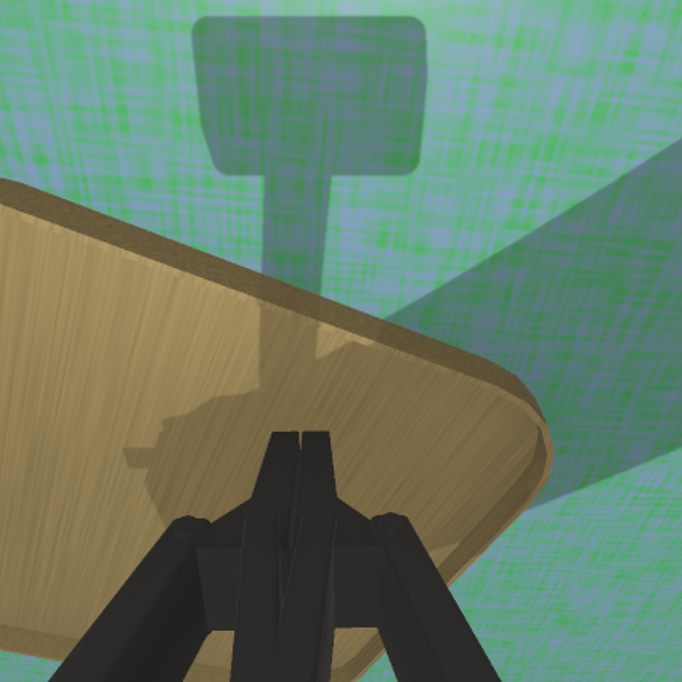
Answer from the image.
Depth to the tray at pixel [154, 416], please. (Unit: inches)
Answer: 6.3 in.
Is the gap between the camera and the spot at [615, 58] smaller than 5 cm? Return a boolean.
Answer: False
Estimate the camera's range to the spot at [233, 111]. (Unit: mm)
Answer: 112 mm.
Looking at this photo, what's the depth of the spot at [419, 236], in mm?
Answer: 128 mm.
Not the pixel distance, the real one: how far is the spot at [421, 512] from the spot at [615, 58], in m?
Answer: 0.145 m.
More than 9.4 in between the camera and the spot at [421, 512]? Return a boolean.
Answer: False
